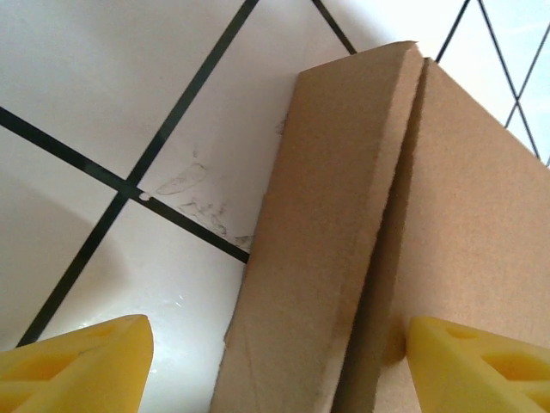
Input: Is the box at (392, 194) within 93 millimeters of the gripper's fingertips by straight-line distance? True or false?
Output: true
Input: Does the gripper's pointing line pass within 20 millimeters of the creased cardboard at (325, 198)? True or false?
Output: false
